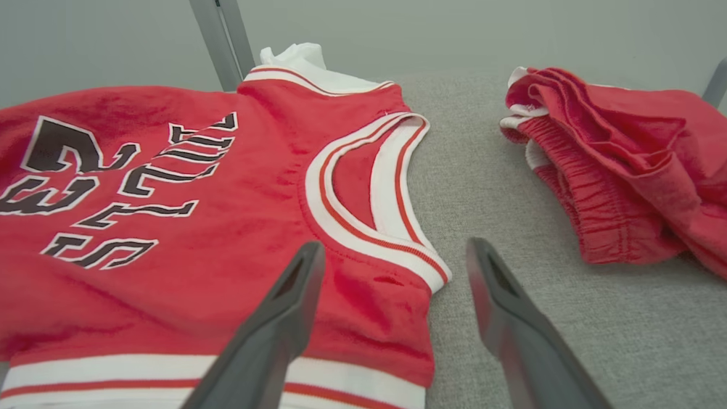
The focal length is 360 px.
camera depth of the spot at pixel (39, 204)	22 cm
the spot at pixel (305, 254) ↔ the spot at pixel (666, 209) distance	14 cm
the spot at pixel (269, 23) farther than the spot at pixel (305, 254) by	55 cm
deeper of the spot at pixel (223, 323) and the spot at pixel (498, 294)	the spot at pixel (223, 323)
dist the spot at pixel (269, 23) to the spot at pixel (39, 204)	53 cm
the spot at pixel (65, 140) depth estimate	26 cm
